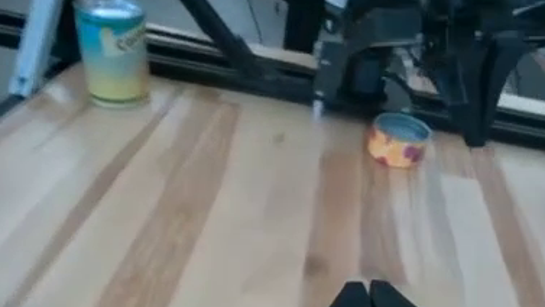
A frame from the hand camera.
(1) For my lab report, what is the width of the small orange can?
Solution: About 0.064 m.
